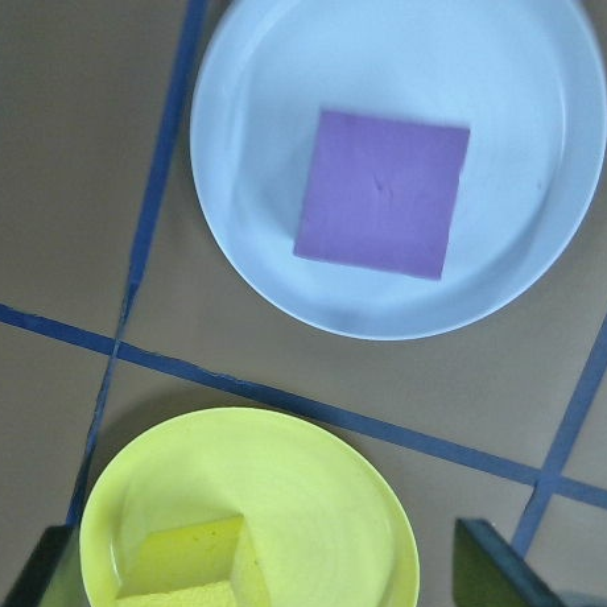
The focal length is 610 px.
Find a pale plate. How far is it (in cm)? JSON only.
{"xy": [252, 159], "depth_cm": 31.1}
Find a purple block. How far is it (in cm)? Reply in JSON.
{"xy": [383, 190], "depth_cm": 28.4}
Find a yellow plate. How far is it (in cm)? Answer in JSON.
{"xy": [321, 488], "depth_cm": 33.9}
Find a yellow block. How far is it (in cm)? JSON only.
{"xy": [188, 574], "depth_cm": 31.3}
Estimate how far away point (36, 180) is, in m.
0.336
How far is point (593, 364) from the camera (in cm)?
30.9
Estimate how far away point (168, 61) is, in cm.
31.3
